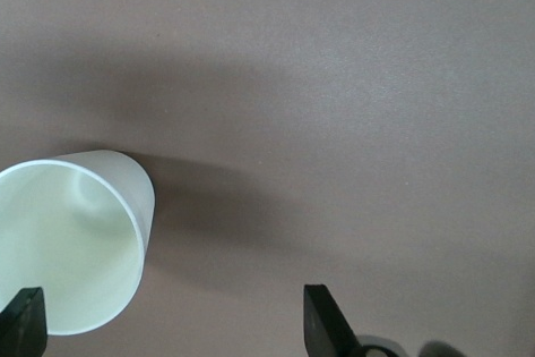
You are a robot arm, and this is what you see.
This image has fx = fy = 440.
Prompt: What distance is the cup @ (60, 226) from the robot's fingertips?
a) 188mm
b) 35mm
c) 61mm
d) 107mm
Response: d)

